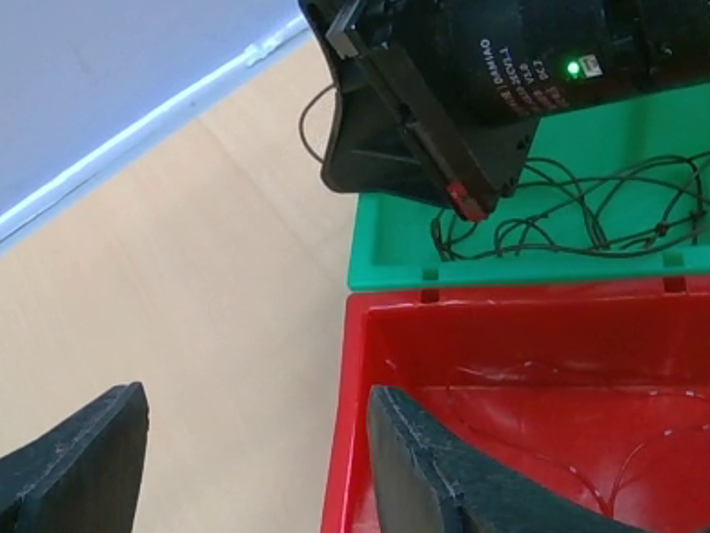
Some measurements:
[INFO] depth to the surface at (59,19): 44 cm.
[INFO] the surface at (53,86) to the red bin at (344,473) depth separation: 20 cm.
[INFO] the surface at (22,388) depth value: 41 cm.
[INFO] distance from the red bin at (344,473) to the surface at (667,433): 14 cm.
